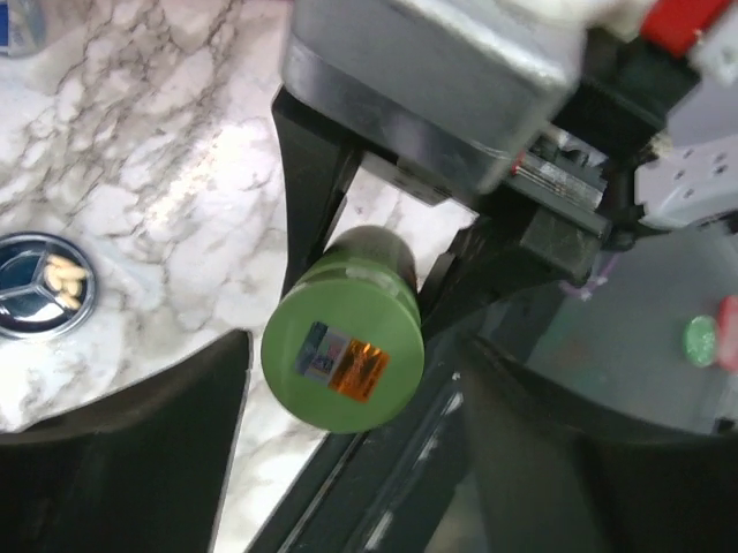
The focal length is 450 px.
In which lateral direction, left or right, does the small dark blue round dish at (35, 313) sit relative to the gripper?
The small dark blue round dish at (35, 313)? left.

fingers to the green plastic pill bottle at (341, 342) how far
1.6 cm, roughly.

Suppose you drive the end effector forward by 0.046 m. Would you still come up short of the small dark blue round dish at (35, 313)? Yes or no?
Yes.

